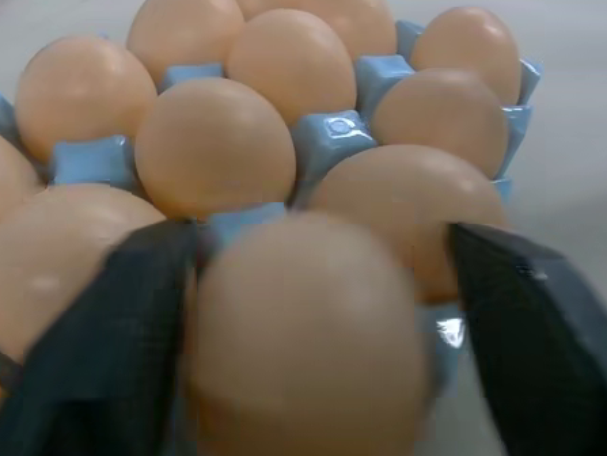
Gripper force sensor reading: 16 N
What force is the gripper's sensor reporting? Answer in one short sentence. The gripper's force sensor reads 16 N.
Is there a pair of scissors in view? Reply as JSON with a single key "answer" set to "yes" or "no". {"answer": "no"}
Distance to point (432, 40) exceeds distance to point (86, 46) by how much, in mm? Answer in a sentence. From the viewpoint, point (432, 40) is farther than point (86, 46) by approximately 41 mm.
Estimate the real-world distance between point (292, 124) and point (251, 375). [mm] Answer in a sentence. From point (292, 124) to point (251, 375) it is 95 mm.
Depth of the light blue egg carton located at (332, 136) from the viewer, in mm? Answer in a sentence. From the viewpoint of this photo, the light blue egg carton located at (332, 136) is 144 mm away.
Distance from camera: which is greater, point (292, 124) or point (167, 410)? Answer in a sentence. Seen from the camera, of point (292, 124) and point (167, 410) the further one is point (292, 124).
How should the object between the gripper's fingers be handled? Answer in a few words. Gently, with a light grip.
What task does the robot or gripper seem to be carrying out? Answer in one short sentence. It seems to be picking up an egg from a tray or placing one into it.
